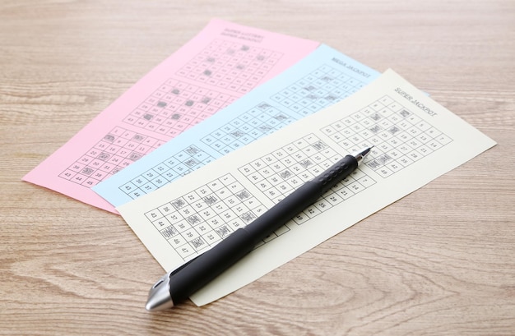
point-to-point distance the surface at 458,57–the surface at 164,252 - 21.1 cm
the black pen at 244,237 depth value - 39.0 cm
front-most of the surface at 458,57, the surface at 391,260 - The surface at 391,260
the pink lottery ticket at 169,105 distance from lens - 48.9 cm
spatial distance the pink lottery ticket at 169,105 to the black pen at 244,237 - 12.3 cm
farther item, the surface at 20,17 vs the surface at 164,252 - The surface at 20,17
